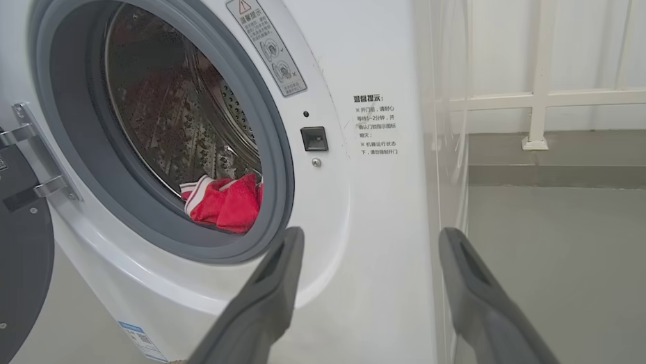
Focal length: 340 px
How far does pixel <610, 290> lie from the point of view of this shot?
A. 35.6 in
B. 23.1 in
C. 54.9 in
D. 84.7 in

B.

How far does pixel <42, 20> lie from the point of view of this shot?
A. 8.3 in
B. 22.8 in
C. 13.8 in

C.

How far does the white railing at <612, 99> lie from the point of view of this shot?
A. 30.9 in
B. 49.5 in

A.

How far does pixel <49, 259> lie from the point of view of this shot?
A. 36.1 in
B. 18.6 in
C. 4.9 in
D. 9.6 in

B.

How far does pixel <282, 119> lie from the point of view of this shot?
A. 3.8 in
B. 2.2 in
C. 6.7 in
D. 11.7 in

D.

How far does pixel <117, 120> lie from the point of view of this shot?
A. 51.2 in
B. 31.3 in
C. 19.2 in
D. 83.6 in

C.

